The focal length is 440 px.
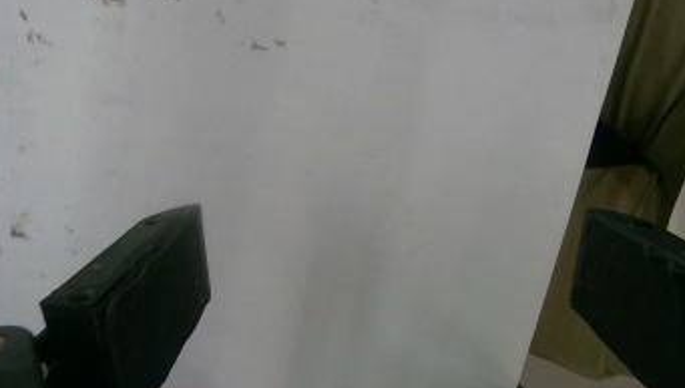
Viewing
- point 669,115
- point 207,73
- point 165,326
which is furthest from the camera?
point 669,115

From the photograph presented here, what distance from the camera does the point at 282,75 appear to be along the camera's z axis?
0.199m

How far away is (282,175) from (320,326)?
77 millimetres

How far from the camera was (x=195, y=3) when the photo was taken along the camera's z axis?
0.194 meters

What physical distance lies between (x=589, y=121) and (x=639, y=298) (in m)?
0.155

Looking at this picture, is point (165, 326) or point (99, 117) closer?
point (165, 326)

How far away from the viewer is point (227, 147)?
203mm

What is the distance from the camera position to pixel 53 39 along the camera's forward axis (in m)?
0.195

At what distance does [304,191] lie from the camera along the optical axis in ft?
0.680

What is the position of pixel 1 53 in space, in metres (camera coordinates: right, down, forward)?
(-0.153, -0.063, 0.195)

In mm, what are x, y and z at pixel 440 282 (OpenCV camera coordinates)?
(49, 44, 215)

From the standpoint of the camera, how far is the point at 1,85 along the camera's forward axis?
19.7cm

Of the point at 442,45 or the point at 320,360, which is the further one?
the point at 320,360

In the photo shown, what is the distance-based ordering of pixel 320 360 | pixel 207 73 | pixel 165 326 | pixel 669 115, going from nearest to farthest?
1. pixel 165 326
2. pixel 207 73
3. pixel 320 360
4. pixel 669 115

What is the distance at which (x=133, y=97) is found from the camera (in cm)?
19.9

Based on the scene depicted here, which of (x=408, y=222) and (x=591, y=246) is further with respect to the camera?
(x=408, y=222)

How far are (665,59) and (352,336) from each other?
298 mm

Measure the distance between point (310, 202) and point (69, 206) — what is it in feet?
0.373

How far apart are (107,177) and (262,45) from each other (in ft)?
0.312

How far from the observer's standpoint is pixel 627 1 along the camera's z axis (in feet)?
0.649

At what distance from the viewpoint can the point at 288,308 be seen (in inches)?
8.48

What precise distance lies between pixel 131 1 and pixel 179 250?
16.0 centimetres

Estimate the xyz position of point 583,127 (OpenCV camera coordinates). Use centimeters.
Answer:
(11.4, -3.1, 20.5)
